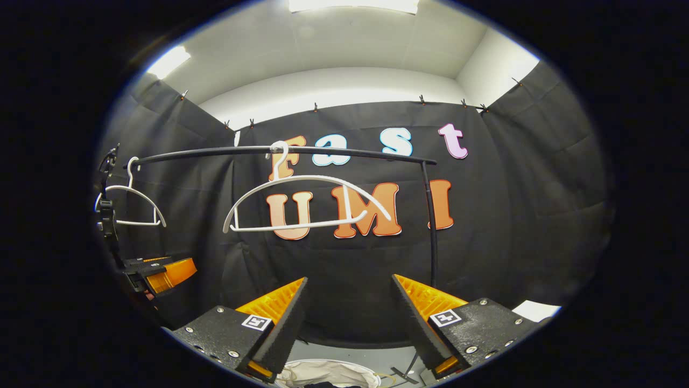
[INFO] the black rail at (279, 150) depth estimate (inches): 14
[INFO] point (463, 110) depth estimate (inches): 36
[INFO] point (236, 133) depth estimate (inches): 49
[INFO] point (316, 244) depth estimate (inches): 35
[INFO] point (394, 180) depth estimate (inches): 36
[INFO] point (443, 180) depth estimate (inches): 34
